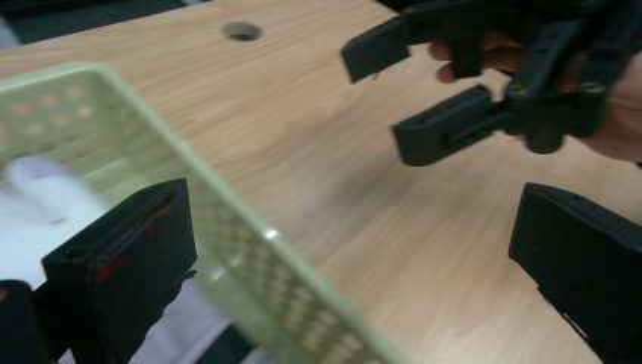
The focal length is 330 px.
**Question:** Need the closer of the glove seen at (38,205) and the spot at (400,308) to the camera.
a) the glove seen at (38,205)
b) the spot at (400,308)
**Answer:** a) the glove seen at (38,205)

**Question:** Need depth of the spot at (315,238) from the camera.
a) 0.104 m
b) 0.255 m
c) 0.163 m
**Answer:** b) 0.255 m

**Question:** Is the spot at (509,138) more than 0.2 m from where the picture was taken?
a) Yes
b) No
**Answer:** a) Yes

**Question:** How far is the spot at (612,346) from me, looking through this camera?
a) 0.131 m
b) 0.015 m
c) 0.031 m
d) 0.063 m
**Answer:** d) 0.063 m

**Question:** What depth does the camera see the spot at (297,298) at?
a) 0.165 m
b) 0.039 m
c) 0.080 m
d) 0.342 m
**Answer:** a) 0.165 m

